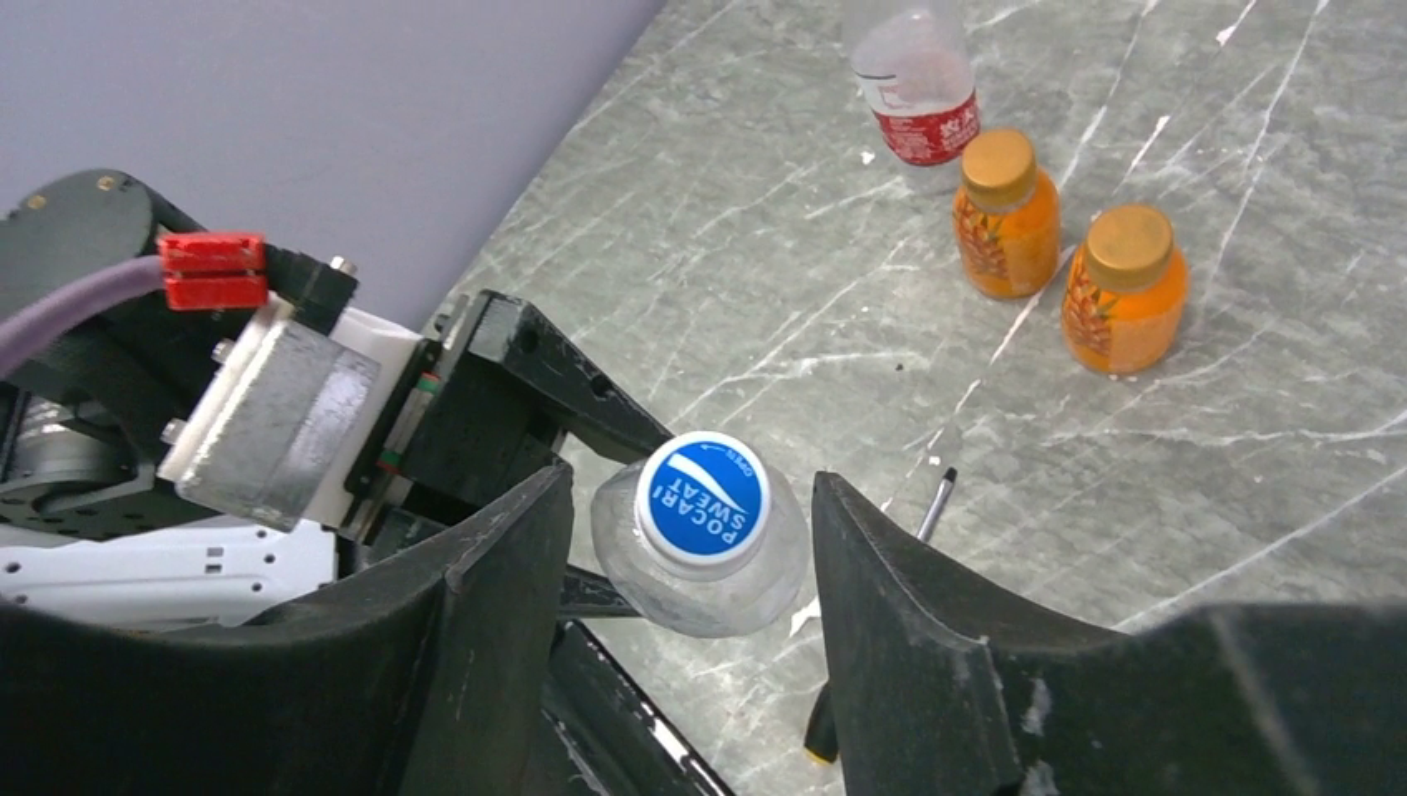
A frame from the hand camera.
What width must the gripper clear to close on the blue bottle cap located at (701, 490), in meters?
0.028 meters
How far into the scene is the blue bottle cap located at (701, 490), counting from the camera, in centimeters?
15.5 centimeters
